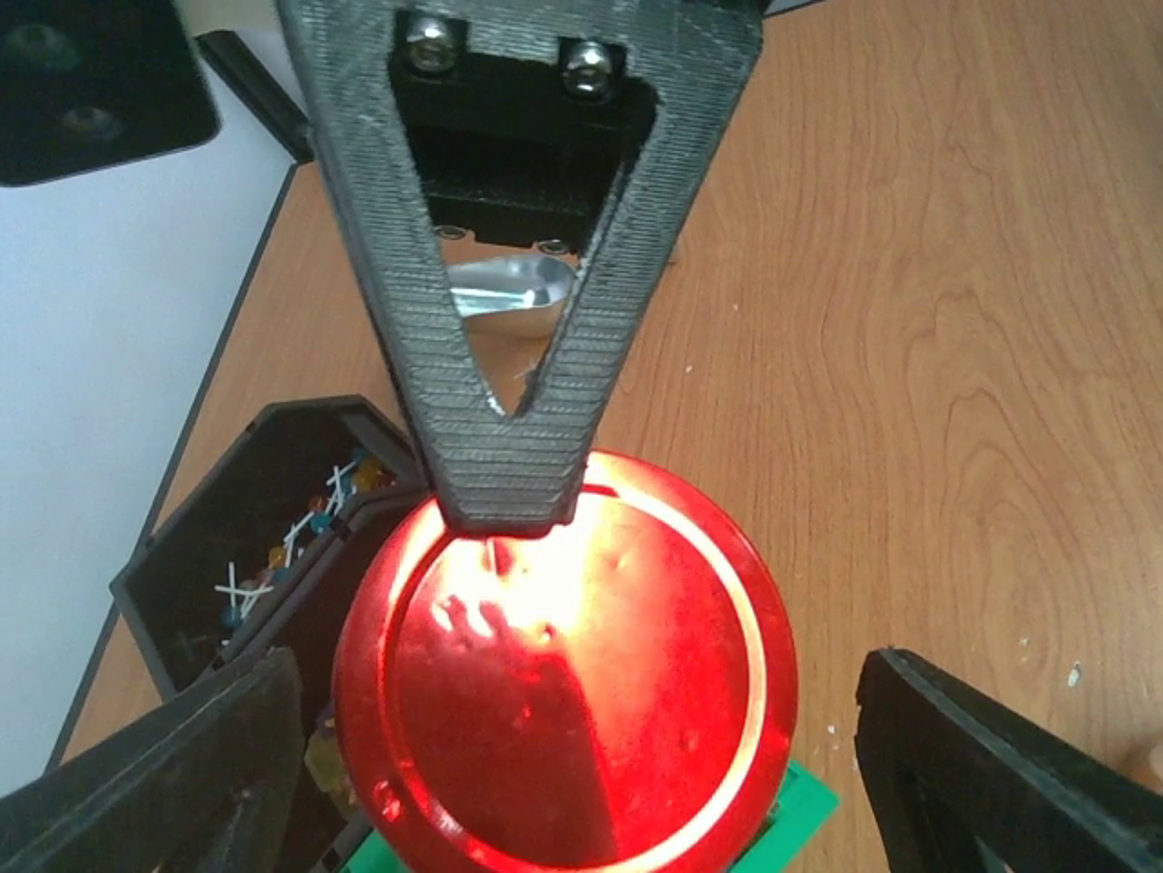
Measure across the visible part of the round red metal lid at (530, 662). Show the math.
True span ≈ 6.0 cm
Edges: (337, 662), (793, 662)
Span in pixels = 793 − 337 = 456 px
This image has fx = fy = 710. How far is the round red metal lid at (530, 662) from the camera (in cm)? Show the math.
Distance from the camera = focal length × true span / span in pixels = 710 × 6.0 / 456 = 9.3 cm
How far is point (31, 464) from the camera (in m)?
0.511
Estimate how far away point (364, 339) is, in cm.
55.3
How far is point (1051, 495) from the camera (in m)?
0.306
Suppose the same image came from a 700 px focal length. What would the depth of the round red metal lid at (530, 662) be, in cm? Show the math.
Distance from the camera = focal length × true span / span in pixels = 700 × 6.0 / 456 = 9.2 cm
